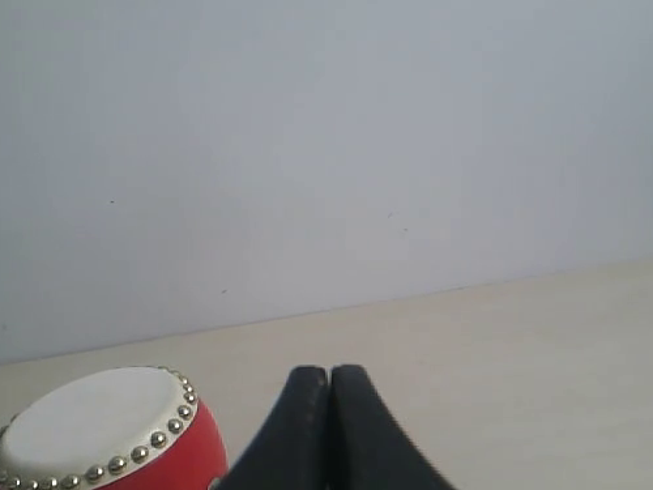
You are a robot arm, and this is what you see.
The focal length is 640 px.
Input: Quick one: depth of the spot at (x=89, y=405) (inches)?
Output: approximately 15.6 inches
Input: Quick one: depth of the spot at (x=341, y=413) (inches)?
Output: approximately 3.8 inches
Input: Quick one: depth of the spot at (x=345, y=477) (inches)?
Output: approximately 3.5 inches
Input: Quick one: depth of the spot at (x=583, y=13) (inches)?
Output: approximately 23.3 inches
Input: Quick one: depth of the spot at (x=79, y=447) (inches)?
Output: approximately 14.0 inches
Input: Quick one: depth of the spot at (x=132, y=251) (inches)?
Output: approximately 26.4 inches
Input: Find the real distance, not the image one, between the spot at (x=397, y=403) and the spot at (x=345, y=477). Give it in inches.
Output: approximately 17.7 inches
